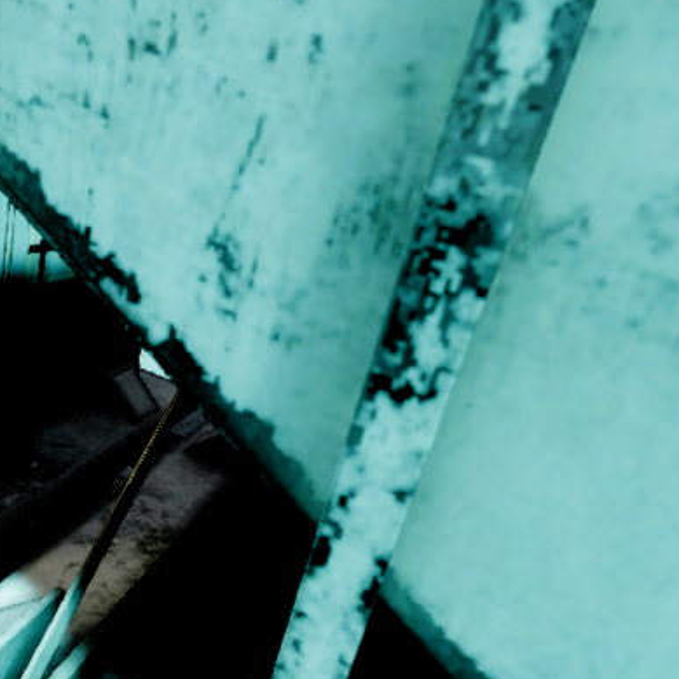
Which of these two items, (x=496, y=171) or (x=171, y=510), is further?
(x=171, y=510)

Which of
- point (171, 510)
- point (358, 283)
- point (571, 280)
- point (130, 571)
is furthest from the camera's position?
point (171, 510)

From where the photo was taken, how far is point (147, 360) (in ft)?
25.3

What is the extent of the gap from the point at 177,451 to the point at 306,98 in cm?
298

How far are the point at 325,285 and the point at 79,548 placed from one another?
226 centimetres

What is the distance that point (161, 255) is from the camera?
613 mm

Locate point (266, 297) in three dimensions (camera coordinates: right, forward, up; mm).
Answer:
(-82, 595, 45)

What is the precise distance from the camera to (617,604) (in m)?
0.58

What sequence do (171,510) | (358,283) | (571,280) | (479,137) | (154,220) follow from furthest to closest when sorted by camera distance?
1. (171,510)
2. (154,220)
3. (358,283)
4. (571,280)
5. (479,137)

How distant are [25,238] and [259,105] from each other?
2.45 meters

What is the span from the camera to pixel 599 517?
0.57m

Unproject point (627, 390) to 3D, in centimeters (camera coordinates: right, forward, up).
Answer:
(26, 54, -5)

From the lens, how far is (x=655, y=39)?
1.54ft

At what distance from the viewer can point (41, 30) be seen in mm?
584

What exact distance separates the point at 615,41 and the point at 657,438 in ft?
1.12

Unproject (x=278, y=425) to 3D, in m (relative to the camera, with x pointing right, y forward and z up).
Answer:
(-0.07, 0.63, -0.10)

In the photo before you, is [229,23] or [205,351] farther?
[205,351]

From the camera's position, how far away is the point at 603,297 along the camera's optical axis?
52cm

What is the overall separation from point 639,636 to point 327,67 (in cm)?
63

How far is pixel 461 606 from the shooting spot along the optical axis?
62cm

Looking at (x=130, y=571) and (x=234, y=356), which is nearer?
(x=234, y=356)

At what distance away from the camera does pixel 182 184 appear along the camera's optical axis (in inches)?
23.1

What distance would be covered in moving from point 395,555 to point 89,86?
618 millimetres
